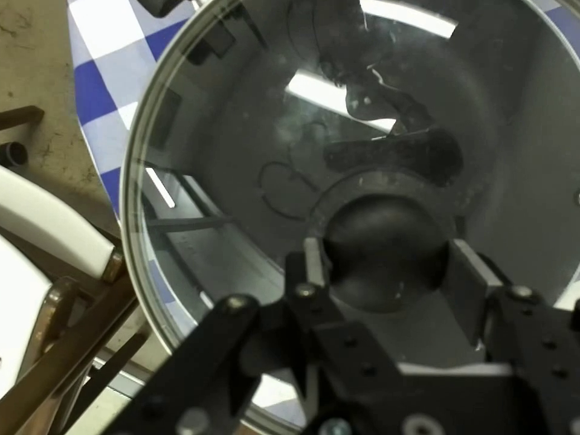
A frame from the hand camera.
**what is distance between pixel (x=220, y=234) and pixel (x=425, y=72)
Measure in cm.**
approx. 12.4 centimetres

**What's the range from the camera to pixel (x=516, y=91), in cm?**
approx. 19.1 centimetres

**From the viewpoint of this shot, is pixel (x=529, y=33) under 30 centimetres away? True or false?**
true

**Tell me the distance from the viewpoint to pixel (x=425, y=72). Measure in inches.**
approx. 7.7 inches

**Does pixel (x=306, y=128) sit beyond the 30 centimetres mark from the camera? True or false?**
false

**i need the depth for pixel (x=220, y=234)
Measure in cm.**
approx. 22.6 centimetres

